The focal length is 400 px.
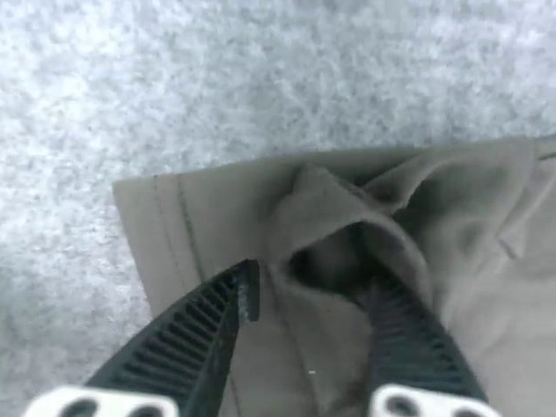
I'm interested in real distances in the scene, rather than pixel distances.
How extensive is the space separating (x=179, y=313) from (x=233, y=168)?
0.043 m

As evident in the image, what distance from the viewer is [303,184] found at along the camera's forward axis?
113mm

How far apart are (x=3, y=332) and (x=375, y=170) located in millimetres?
130

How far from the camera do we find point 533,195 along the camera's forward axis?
11.6 centimetres

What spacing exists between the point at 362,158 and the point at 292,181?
0.86 inches

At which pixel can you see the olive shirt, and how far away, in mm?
[349,235], 117 mm

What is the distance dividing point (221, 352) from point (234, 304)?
0.017m

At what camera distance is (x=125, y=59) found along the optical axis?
106 millimetres

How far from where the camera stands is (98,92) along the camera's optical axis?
4.26 inches

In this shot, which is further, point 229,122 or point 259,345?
point 259,345

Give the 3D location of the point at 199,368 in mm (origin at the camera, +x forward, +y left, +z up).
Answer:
(87, 17, -35)

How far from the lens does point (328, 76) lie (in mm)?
110

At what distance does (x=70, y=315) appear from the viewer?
131 millimetres

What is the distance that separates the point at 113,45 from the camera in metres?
0.105

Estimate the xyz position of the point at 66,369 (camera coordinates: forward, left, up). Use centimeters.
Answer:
(14.0, 7.3, -5.6)

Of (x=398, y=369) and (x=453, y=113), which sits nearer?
(x=398, y=369)

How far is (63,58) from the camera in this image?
4.14 inches
